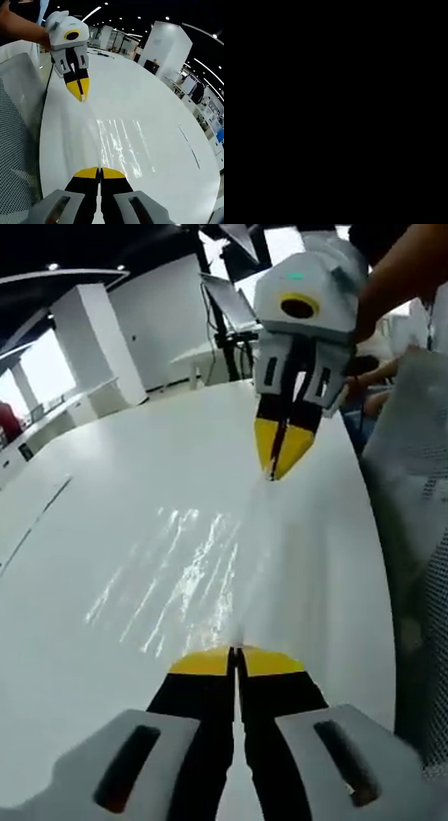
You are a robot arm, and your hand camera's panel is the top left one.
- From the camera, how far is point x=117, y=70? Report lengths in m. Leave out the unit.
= 0.684
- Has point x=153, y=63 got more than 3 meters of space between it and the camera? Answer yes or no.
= No.
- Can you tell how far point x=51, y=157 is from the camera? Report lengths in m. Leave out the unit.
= 0.148
